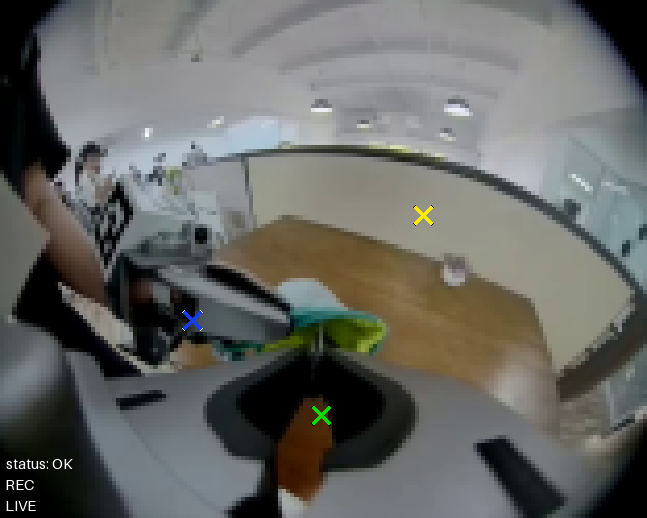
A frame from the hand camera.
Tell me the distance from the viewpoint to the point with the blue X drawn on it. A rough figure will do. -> about 0.09 m
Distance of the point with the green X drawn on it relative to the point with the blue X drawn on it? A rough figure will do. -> about 0.20 m
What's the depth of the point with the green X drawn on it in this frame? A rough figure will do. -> about 0.16 m
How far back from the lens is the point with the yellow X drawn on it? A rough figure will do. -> about 0.43 m
